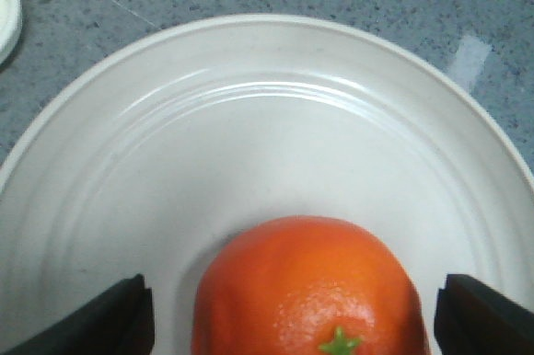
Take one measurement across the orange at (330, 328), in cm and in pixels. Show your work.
Actual size ≈ 6.3 cm
Edge pixels: (193, 328), (423, 328)
Apparent size = 423 - 193 = 230 px
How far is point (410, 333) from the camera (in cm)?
11.9
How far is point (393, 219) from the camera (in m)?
0.185
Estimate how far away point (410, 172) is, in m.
0.191
